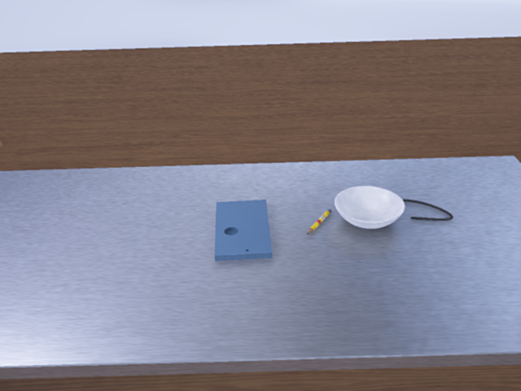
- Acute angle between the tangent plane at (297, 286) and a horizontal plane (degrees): 0°
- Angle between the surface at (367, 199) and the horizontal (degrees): 46°
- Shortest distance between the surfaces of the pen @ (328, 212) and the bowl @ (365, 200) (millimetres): 24 mm
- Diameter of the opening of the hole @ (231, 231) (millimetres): 30 mm
